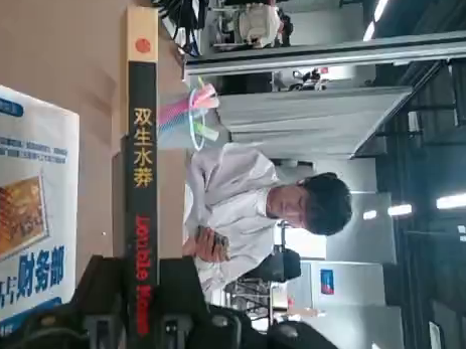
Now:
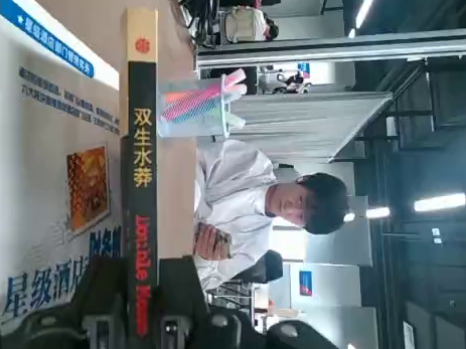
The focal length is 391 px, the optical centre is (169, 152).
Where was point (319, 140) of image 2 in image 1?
[338, 136]
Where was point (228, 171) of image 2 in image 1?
[228, 174]
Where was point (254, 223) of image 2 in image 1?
[255, 225]
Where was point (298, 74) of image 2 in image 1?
[315, 70]
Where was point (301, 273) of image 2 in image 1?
[322, 271]
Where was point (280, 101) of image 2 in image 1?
[294, 98]
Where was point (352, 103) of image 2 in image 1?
[370, 98]
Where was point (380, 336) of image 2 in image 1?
[406, 336]
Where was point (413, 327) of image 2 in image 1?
[439, 327]
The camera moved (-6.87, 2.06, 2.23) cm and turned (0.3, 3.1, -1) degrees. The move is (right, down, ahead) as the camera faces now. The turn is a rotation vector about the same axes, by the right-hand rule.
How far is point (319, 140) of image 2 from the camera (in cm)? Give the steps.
In image 1: (338, 136)
Lens distortion: small
Corrected for the turn = (338, 136) rotated by (-0.3, -3.1, 1) degrees = (314, 141)
Disparity in x = 314 - 319 = -5 px, too small to triangulate
Depth by eye ~ 547.2 cm
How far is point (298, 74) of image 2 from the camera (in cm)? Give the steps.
In image 1: (315, 70)
Lens distortion: small
Corrected for the turn = (315, 70) rotated by (-0.3, -3.1, 1) degrees = (293, 76)
Disparity in x = 293 - 298 = -5 px, too small to triangulate
Depth by eye ~ 595.7 cm
